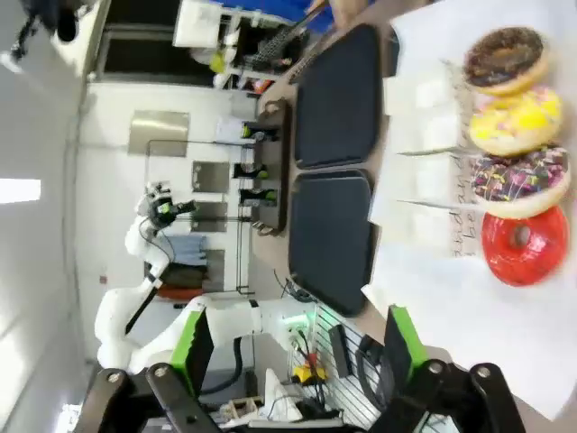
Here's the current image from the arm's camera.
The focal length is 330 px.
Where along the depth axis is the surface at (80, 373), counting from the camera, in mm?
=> 3836
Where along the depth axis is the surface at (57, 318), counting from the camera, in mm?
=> 3417
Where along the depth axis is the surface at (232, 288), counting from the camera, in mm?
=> 4867
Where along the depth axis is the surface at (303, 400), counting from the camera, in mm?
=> 990
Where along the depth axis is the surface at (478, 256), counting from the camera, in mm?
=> 309
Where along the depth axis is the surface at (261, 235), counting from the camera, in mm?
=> 1034
